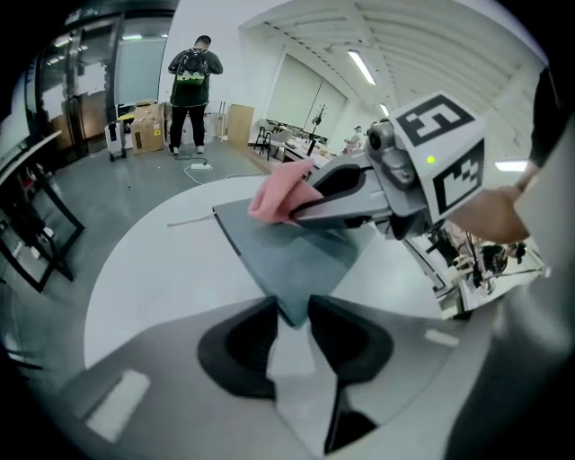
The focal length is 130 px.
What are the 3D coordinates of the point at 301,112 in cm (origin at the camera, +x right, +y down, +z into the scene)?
(28.1, -357.0, 333.4)

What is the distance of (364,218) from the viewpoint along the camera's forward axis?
0.391 ft

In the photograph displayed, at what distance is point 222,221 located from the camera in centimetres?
13.7

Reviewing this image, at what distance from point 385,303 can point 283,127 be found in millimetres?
4027

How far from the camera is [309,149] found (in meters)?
1.194

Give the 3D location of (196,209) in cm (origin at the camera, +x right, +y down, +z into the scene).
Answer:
(-11.8, -2.6, 14.6)

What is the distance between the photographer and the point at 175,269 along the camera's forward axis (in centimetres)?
9.6

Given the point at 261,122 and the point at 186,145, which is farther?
the point at 261,122

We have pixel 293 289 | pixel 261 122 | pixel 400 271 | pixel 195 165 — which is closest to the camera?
pixel 293 289

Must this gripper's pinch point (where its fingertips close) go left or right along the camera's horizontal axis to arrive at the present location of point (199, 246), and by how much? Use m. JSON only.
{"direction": "left", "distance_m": 0.098}

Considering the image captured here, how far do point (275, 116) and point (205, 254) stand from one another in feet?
13.780

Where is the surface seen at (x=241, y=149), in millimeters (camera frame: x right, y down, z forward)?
(-1029, -1645, 2415)

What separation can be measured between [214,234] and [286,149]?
59.84 inches

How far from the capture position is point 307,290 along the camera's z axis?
11.8cm

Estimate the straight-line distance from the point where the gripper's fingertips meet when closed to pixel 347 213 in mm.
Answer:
80

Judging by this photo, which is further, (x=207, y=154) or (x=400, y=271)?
(x=207, y=154)

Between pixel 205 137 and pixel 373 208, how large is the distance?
2.883 meters

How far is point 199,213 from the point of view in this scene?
5.67 inches

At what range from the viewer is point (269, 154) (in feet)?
9.491

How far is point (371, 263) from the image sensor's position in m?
0.178

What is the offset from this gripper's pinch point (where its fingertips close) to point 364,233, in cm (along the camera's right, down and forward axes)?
(11.7, -4.9, 10.8)

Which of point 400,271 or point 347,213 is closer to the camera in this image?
point 347,213

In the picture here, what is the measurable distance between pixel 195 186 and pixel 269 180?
144.6cm

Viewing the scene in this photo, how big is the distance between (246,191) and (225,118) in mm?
3314

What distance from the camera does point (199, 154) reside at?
1.610 metres

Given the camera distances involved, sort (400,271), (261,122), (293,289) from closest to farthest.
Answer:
(293,289), (400,271), (261,122)
